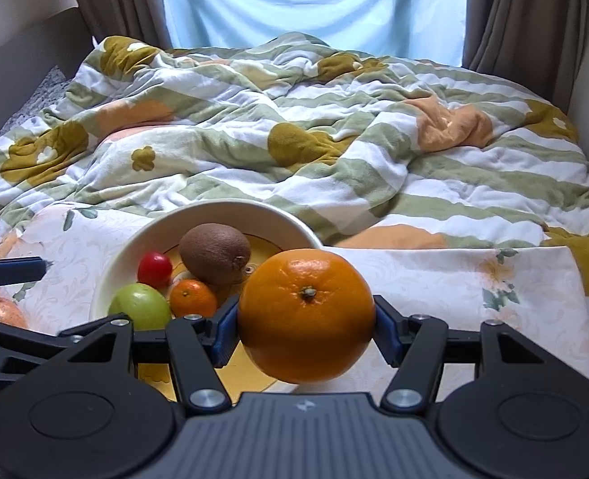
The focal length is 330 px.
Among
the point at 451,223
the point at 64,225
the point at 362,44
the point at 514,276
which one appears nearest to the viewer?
the point at 514,276

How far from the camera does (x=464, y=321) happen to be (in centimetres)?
22.8

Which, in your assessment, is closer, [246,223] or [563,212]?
[246,223]

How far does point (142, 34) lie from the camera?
3.791ft

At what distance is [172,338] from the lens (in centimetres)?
8.4

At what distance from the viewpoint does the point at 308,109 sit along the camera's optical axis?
796 millimetres

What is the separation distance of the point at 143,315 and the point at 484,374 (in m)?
0.208

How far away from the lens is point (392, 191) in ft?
1.843

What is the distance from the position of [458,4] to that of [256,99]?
0.904 meters

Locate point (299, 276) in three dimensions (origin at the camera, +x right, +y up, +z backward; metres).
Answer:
(0.002, -0.013, -0.114)

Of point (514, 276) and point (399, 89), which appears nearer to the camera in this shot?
point (514, 276)

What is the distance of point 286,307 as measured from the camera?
0.109 meters

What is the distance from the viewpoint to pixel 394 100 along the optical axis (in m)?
0.761

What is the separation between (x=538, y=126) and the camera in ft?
2.164

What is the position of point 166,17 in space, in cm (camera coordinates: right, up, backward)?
(-57.3, 96.1, -115.6)

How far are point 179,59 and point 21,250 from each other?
2.766 feet

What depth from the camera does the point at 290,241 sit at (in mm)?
271

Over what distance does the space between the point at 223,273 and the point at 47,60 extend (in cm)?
147.0

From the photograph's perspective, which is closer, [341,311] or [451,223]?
[341,311]

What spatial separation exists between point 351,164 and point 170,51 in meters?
1.068

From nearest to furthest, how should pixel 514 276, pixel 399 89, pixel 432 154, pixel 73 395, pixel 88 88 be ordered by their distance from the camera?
pixel 73 395, pixel 514 276, pixel 432 154, pixel 399 89, pixel 88 88

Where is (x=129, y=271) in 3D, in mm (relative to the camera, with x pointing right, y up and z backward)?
(-145, -29, -269)

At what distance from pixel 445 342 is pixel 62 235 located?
414mm
